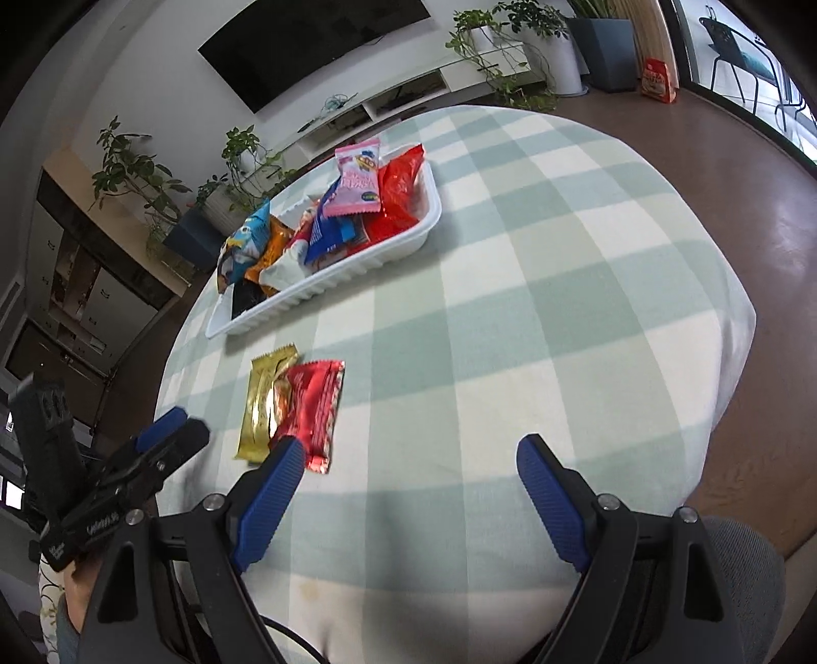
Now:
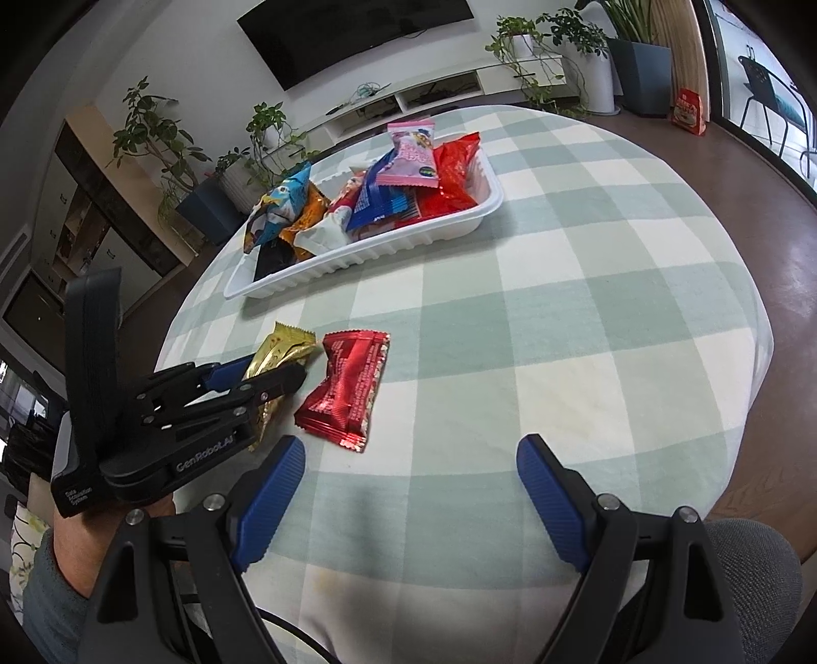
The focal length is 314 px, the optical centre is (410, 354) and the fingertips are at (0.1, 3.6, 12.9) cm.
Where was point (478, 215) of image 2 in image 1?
[419, 234]
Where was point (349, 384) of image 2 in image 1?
[309, 413]
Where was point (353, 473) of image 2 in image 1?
[321, 493]
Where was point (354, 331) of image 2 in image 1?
[313, 362]
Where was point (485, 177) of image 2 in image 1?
[426, 192]
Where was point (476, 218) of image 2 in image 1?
[418, 236]
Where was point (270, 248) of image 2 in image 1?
[242, 286]
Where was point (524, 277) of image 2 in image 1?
[466, 290]
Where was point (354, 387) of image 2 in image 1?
[314, 415]
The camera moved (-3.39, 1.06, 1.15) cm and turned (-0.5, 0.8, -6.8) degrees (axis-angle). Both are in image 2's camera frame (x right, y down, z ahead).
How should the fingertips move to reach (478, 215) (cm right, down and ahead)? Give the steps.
Match in image 1: (419, 234)
Lens distortion: too large to triangulate
Depth ≈ 19.2 cm
Right of the camera ≈ 4.6 cm
Down from the camera ≈ -9.3 cm
From the fingertips = (right, down, depth) − fingertips = (4.6, -9.3, 19.2) − (0.1, 3.6, 12.9) = (4.5, -12.9, 6.3) cm
If I closed now, would that point be between the fingertips? no
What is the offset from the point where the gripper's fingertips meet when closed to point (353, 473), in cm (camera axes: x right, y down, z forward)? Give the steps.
Match in image 1: (321, 493)
Lens distortion: too large to triangulate
Depth ≈ 15.5 cm
Right of the camera ≈ -3.0 cm
Down from the camera ≈ 6.3 cm
From the fingertips = (right, down, depth) − fingertips = (-3.0, 6.3, 15.5) − (0.1, 3.6, 12.9) = (-3.1, 2.7, 2.6) cm
If I closed now, would that point be between the fingertips? no
